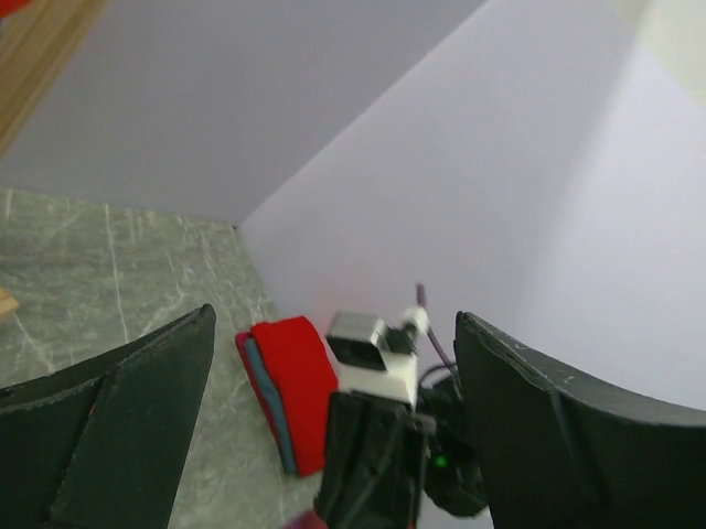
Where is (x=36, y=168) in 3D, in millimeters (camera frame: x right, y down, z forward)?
(-468, -148, 634)

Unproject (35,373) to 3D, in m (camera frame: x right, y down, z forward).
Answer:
(-0.376, 0.126, 0.508)

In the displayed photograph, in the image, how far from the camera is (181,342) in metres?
0.119

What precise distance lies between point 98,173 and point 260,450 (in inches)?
20.81

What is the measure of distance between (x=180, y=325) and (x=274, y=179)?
90.7 cm

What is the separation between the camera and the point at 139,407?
0.096m

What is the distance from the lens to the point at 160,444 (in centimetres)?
10.7

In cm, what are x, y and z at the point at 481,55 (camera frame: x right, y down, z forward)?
(25.7, -41.8, 84.6)

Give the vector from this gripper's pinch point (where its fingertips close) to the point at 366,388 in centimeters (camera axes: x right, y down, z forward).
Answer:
(1.7, 7.0, 16.3)

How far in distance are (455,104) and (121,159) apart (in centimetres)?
62.7

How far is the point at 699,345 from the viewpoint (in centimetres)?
68.4

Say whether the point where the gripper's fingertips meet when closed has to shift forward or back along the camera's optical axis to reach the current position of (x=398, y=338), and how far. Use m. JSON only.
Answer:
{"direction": "forward", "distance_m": 0.157}

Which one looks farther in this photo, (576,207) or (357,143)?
(357,143)

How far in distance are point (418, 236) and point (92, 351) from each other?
60.9cm

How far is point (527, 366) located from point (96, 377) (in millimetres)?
90

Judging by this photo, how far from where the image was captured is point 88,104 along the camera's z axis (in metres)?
0.592

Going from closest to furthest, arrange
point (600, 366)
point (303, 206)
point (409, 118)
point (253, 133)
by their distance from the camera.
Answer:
point (600, 366)
point (253, 133)
point (409, 118)
point (303, 206)

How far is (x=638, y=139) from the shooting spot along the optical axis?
2.400ft

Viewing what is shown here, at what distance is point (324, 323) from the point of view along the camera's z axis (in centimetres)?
98.5

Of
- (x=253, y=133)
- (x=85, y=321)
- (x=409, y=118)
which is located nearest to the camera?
(x=85, y=321)

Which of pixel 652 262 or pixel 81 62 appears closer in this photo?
pixel 81 62

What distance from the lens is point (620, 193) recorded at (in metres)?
0.739

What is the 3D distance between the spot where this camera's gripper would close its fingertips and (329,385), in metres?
0.774

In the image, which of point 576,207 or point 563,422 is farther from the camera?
point 576,207

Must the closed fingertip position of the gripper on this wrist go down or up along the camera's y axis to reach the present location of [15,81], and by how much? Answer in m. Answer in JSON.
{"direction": "up", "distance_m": 0.174}

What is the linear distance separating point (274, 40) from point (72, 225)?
433 mm

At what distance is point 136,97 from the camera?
62.3cm
